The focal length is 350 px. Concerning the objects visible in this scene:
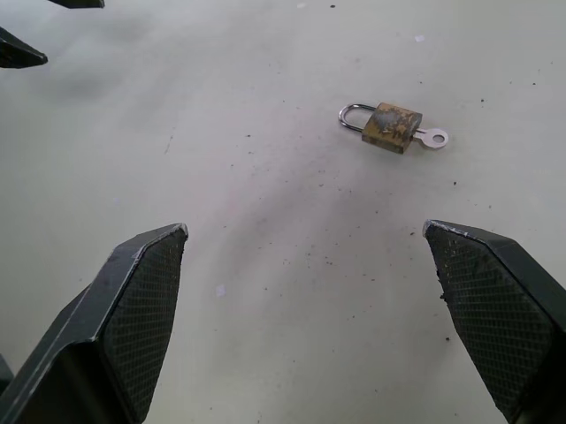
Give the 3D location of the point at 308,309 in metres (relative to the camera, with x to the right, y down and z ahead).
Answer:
(0.012, 0.038, 0.135)

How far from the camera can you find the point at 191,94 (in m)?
0.221

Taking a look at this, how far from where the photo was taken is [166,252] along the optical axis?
0.280 ft

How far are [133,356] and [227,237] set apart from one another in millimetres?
99

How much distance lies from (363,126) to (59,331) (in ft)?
0.494

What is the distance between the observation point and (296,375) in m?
0.123

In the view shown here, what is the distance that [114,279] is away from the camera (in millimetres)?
66

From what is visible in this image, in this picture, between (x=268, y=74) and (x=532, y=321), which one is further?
(x=268, y=74)

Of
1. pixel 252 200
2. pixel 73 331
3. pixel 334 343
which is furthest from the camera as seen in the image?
pixel 252 200

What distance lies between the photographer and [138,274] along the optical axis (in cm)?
6.9

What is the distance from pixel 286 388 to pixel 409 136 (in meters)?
0.113

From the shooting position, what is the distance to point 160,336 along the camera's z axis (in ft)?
0.253

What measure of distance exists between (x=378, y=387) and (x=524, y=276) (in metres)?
0.060

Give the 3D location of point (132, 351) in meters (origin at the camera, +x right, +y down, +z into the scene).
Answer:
(-0.027, 0.026, 0.064)

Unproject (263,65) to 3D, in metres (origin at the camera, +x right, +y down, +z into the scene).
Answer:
(-0.009, -0.089, 0.212)

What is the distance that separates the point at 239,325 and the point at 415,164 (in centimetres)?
10.1

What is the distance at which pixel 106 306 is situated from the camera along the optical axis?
0.061 m

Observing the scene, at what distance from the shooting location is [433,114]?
16.0cm

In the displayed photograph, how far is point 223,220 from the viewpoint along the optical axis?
167mm

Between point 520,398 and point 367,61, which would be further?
point 367,61

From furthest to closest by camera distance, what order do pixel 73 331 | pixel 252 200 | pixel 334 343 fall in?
pixel 252 200, pixel 334 343, pixel 73 331

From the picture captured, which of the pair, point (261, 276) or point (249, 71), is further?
point (249, 71)

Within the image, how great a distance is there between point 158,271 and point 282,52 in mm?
176
